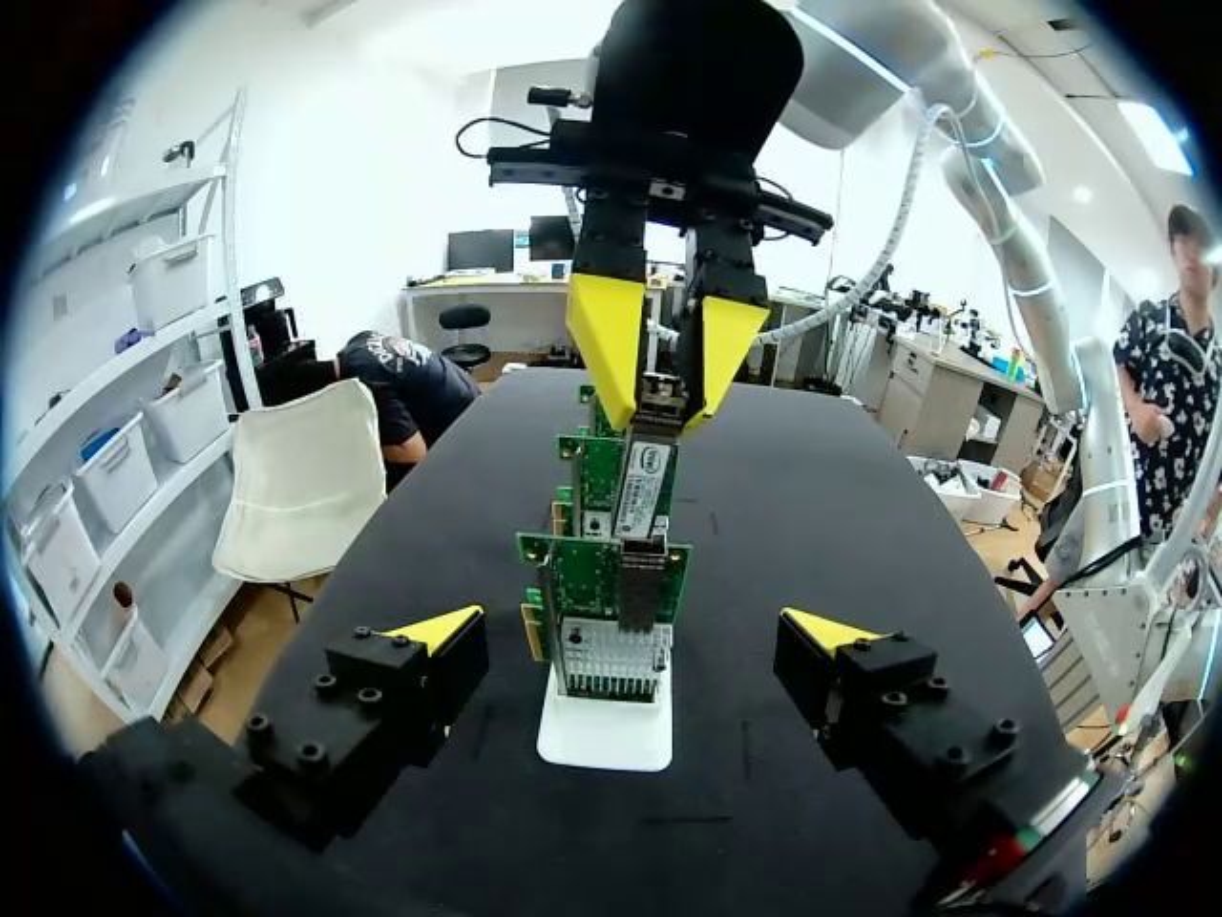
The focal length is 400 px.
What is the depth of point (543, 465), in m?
0.462
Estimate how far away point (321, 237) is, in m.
1.406
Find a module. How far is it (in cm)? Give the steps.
Position in the image: (600, 612)
Opposite edges: (539, 533), (688, 561)
Apparent span = √((688 − 539)² + (561 − 533)²) = 152 px
Actual span ≈ 5.7 cm
Distance from the camera = focal length × actual span ÷ apparent span = 400 × 5.7 ÷ 152 = 15.0 cm
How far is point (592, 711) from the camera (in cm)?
21.7
